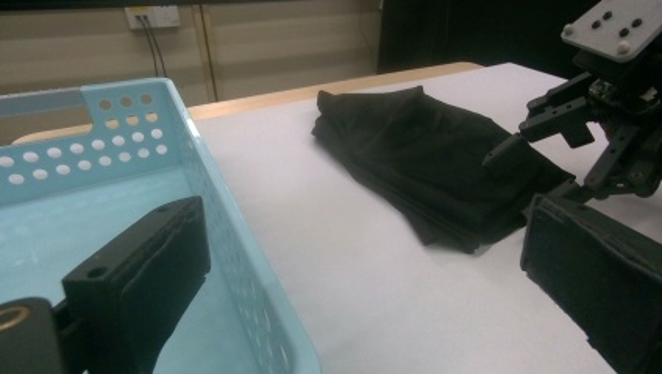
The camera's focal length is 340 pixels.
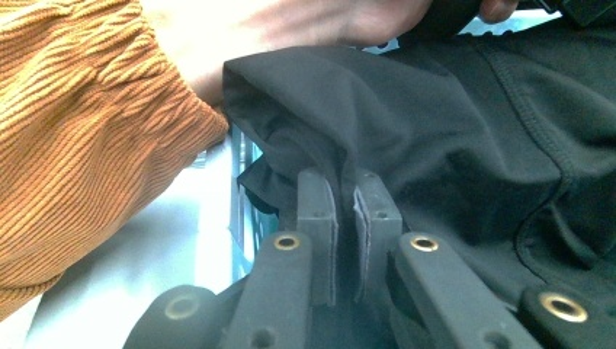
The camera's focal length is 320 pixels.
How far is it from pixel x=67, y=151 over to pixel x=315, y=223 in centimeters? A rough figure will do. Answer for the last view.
10 cm
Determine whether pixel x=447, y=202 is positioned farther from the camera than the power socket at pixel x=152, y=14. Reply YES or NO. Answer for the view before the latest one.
NO
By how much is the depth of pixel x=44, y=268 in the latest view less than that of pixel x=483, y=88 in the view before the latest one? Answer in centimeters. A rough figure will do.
41 cm
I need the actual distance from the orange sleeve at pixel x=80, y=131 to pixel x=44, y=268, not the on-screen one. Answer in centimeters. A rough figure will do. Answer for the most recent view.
6 cm
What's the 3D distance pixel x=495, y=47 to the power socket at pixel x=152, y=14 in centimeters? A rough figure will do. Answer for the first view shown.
124 cm
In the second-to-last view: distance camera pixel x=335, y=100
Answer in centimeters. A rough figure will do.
38 cm
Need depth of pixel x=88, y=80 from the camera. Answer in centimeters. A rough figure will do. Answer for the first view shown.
118 cm
